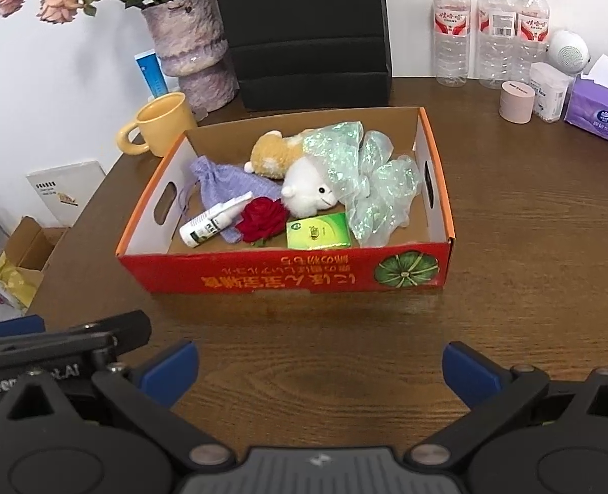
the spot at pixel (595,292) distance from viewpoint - 30.3 centimeters
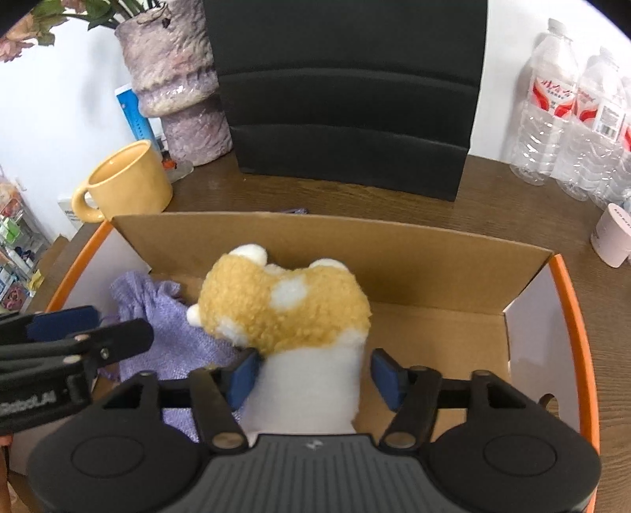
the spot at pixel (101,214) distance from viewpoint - 30.7 centimeters
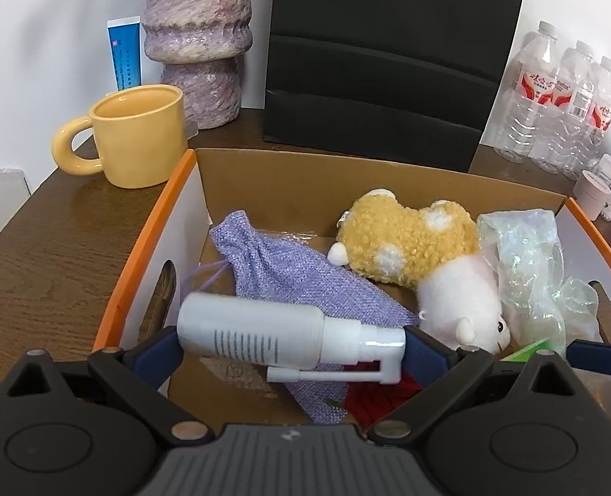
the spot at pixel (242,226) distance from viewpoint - 21.2 centimeters
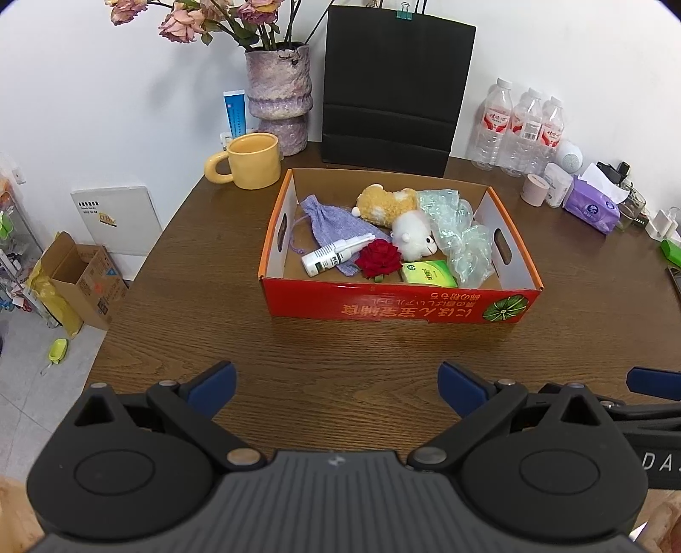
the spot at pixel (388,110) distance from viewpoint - 51.8 centimeters
